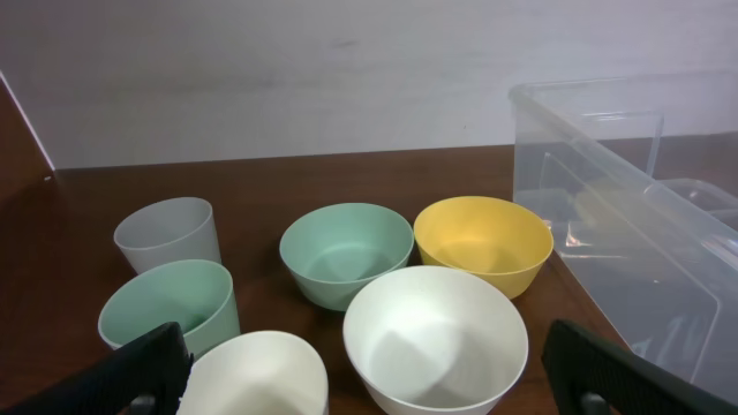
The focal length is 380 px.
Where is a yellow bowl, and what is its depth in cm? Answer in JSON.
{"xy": [482, 236], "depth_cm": 38.9}
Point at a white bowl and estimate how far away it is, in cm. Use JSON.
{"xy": [260, 376], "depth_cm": 23.9}
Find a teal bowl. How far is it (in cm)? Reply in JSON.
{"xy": [347, 243], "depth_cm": 39.3}
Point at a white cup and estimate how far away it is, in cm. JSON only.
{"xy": [165, 231], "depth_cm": 33.6}
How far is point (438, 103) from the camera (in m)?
0.579
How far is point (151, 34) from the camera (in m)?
0.535
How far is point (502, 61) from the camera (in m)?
0.545
